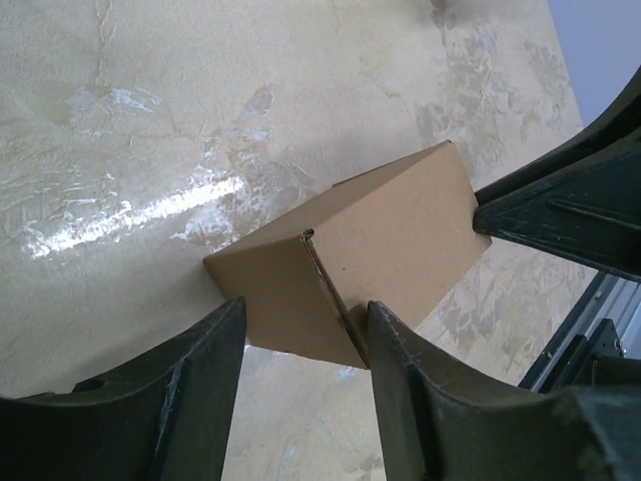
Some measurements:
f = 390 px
> gap between jaw tips and the box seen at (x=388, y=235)?
4.5 centimetres
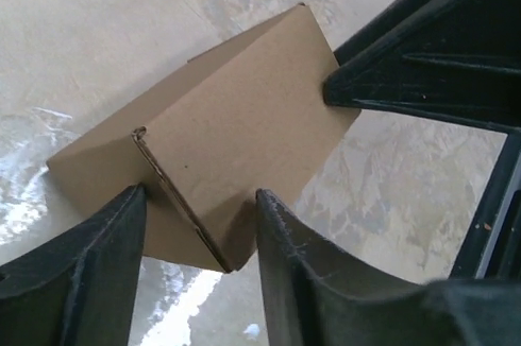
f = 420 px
> gap between jaw tips and the box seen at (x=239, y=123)?
3.1 centimetres
